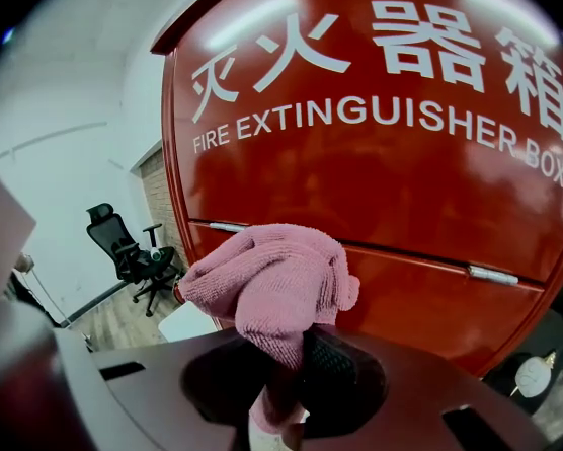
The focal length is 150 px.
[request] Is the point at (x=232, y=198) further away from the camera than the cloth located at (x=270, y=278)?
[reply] Yep.
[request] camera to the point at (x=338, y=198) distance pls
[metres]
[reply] 0.066 metres.
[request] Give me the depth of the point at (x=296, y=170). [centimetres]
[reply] 7.1 centimetres.
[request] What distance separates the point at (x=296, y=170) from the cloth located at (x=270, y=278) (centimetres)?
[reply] 5.5 centimetres.
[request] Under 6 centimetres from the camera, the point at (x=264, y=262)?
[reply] Nope.
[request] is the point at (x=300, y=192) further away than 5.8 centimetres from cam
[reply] Yep.
